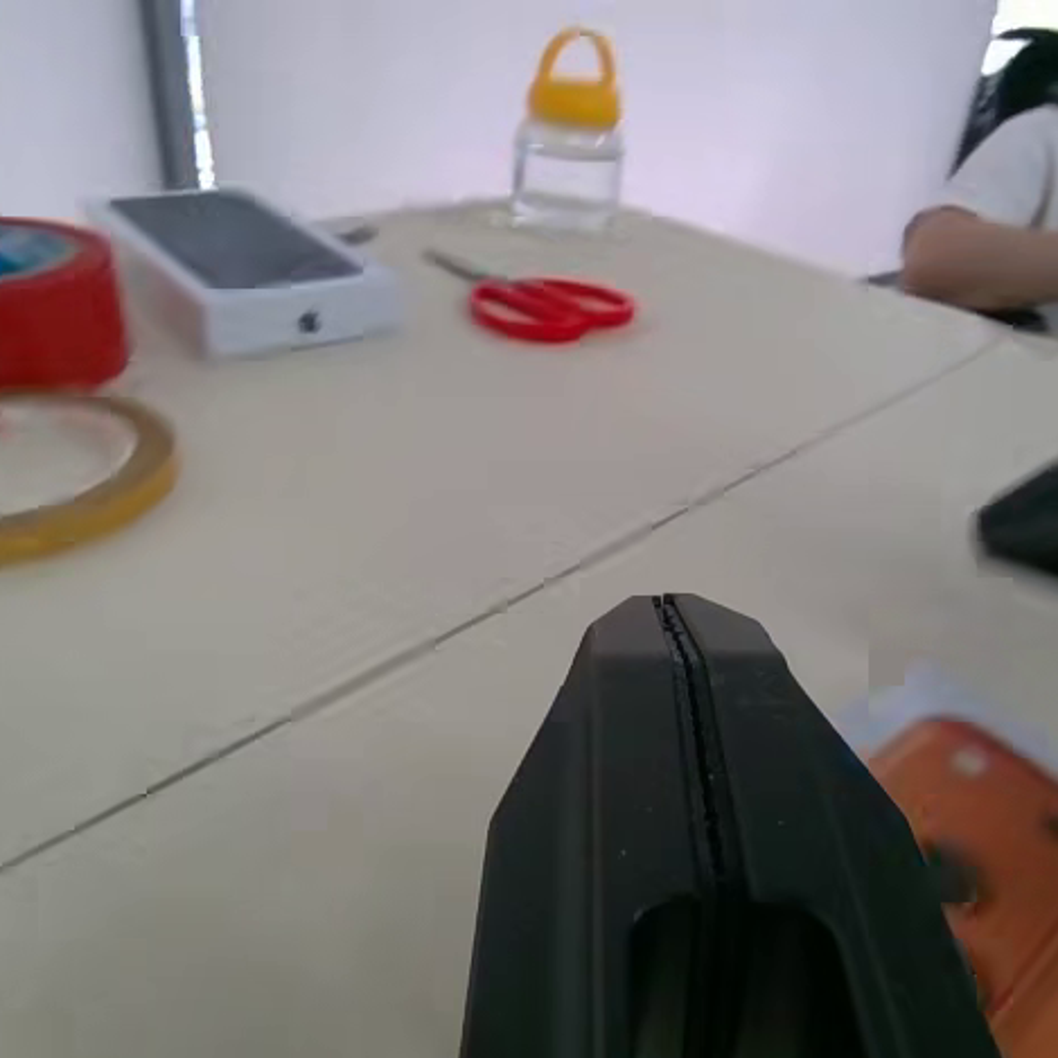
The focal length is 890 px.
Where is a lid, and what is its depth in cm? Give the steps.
Position in the image: (587, 102)
Edge pixels: (535, 77), (614, 77)
Apparent size = 614 - 535 = 79 px
Physical size: about 5.4 cm
Distance = focal length * physical size / apparent size = 890 * 5.4 / 79 = 60.8 cm
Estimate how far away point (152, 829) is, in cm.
18.3
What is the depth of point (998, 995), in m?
0.148
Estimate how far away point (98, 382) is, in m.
0.350
